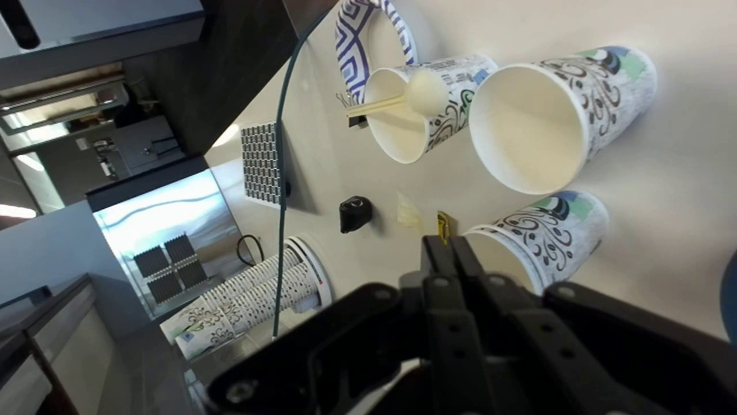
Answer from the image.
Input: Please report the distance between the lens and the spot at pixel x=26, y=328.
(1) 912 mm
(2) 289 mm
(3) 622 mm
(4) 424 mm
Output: (1) 912 mm
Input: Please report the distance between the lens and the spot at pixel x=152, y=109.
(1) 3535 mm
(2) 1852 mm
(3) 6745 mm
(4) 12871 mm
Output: (3) 6745 mm
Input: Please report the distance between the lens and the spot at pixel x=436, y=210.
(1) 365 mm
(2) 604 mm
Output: (2) 604 mm
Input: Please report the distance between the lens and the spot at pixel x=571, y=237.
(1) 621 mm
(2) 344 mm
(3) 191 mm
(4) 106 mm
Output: (2) 344 mm
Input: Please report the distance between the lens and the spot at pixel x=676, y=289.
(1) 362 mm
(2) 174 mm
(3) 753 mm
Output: (1) 362 mm
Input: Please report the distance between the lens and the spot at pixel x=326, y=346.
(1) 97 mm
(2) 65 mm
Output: (1) 97 mm
